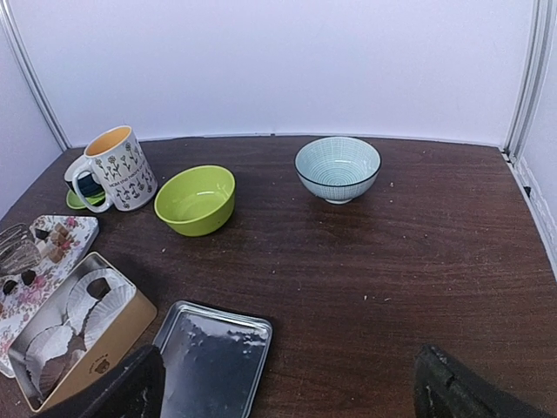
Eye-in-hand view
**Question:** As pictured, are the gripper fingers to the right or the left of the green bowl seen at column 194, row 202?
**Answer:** Right

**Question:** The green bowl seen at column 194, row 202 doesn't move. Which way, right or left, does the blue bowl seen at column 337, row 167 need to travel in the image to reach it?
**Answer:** Left

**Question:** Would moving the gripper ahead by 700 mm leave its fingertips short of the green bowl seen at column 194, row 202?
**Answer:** No

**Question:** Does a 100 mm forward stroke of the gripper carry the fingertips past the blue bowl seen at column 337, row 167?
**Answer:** No

